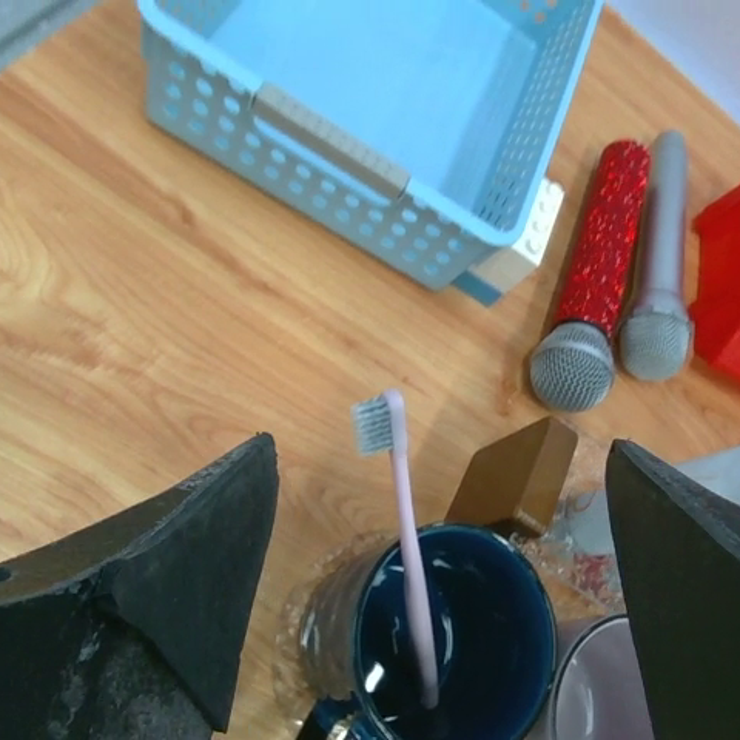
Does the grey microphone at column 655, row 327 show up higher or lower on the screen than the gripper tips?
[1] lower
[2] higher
[2] higher
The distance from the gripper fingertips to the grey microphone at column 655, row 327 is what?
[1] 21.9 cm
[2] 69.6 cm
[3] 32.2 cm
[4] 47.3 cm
[3] 32.2 cm
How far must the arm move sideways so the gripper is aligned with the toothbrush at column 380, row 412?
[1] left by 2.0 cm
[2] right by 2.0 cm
[1] left by 2.0 cm
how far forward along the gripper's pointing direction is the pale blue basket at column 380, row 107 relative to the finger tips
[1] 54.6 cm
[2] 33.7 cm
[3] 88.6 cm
[2] 33.7 cm
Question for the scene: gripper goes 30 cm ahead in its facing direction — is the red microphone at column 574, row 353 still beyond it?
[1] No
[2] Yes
[1] No
